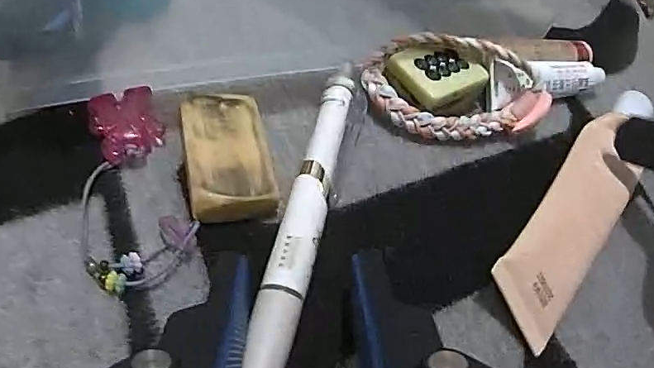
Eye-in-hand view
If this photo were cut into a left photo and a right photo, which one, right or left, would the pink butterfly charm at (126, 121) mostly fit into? Left
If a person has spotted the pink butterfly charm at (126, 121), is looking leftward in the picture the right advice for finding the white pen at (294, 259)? No
